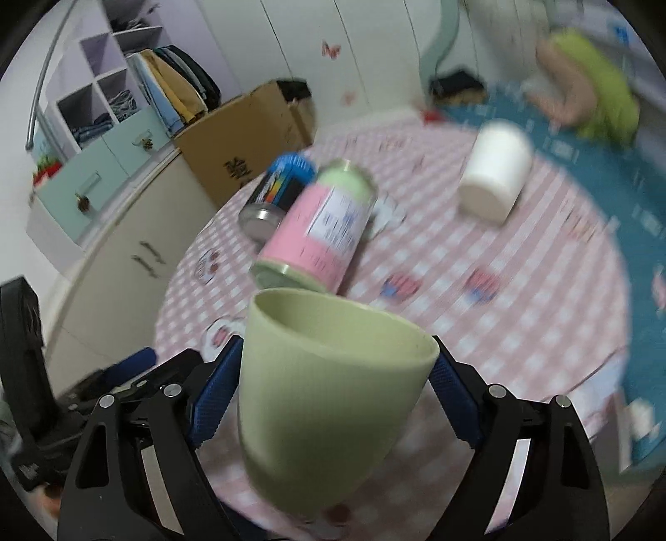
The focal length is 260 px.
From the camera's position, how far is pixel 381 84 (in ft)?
4.196

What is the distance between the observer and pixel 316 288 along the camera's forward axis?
0.570ft

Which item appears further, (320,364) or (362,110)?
(362,110)

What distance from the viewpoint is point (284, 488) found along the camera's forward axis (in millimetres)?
74

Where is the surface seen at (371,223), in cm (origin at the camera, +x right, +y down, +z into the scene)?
(4.1, -5.0, 26.8)

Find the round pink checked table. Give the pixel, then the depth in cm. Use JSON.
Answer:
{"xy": [520, 316], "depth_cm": 15.2}

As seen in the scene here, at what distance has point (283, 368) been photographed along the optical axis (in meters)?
0.064

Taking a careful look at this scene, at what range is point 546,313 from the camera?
143mm

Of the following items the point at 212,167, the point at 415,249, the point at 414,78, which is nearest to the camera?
the point at 415,249

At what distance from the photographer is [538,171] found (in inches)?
9.25

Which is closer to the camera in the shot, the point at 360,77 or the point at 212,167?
the point at 212,167

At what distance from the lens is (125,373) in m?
0.153

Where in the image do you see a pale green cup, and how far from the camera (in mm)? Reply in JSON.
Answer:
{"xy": [328, 399], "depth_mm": 62}

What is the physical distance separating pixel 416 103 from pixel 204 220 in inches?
57.30

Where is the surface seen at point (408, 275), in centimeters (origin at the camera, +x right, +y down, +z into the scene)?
(6.4, 0.4, 21.1)

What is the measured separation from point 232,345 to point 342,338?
51mm

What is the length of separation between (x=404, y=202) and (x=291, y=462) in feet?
0.868

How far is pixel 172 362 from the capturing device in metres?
0.122

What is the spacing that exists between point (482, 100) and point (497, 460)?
1637mm
